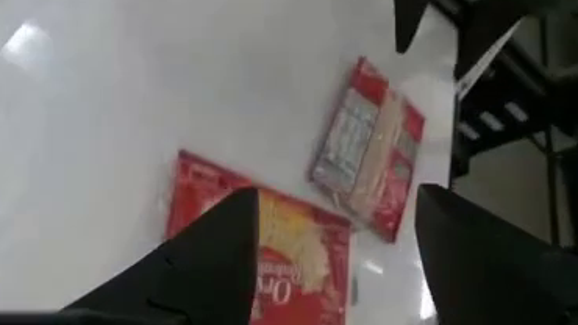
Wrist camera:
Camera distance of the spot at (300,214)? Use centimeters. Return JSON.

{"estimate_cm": 40.2}

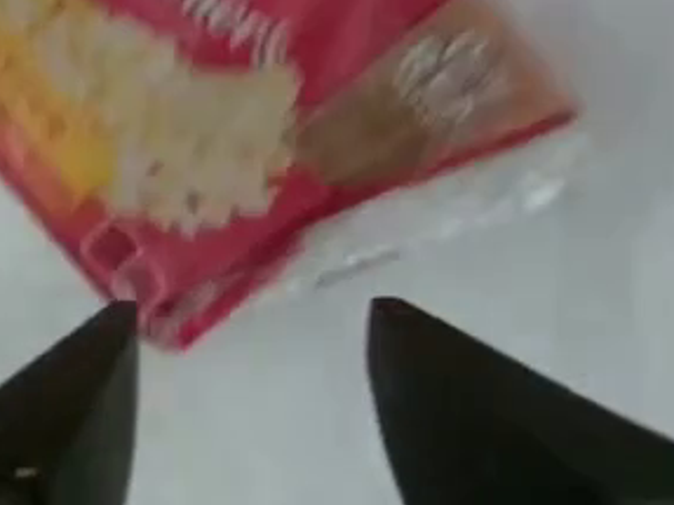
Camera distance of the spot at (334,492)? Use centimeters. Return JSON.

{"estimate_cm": 19.3}

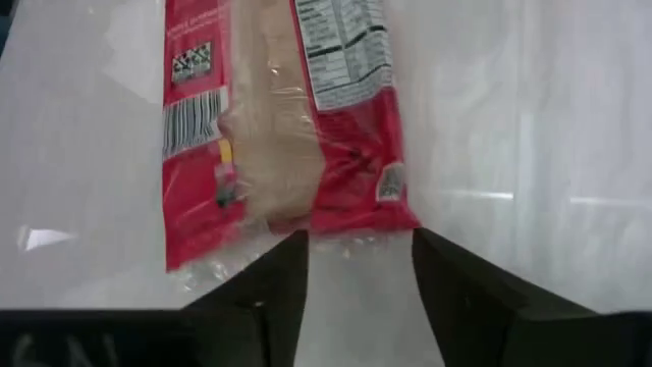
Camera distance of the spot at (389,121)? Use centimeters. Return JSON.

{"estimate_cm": 11.4}

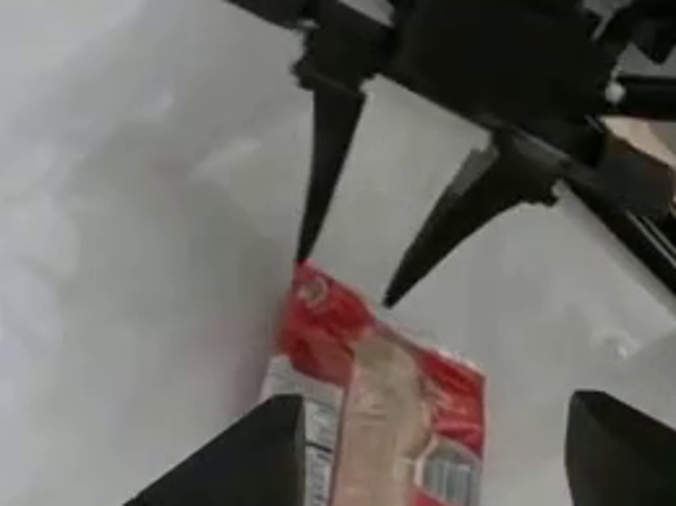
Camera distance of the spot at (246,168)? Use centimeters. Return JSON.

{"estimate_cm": 36.0}

